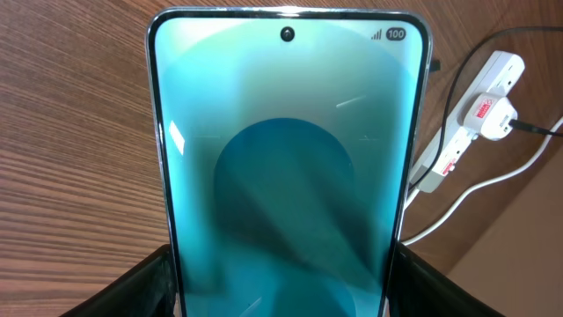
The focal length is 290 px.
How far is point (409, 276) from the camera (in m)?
0.07
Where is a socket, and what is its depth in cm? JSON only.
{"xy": [501, 71], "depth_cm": 35.0}
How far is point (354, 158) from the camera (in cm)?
7.9
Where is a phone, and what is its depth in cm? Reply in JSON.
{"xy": [288, 84], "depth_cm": 7.2}
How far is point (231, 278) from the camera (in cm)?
9.2
